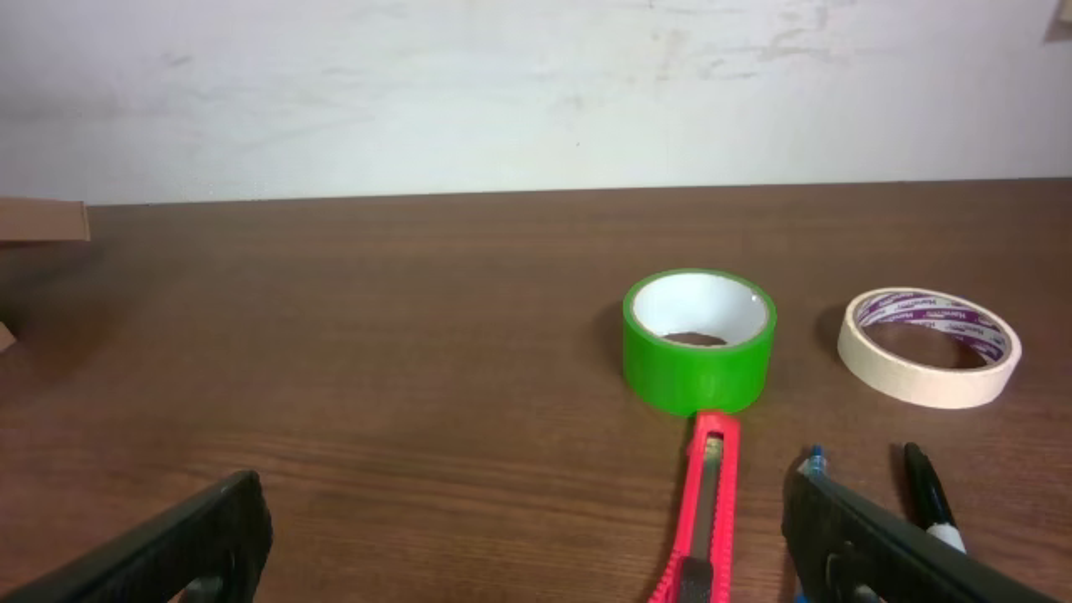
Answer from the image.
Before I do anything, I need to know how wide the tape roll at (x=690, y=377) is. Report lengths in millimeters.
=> about 82 mm
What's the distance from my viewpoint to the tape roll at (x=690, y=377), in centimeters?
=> about 30.7 cm
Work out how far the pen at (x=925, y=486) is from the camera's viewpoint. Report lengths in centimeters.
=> about 26.1 cm
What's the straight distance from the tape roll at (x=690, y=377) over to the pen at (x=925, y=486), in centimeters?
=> about 12.0 cm
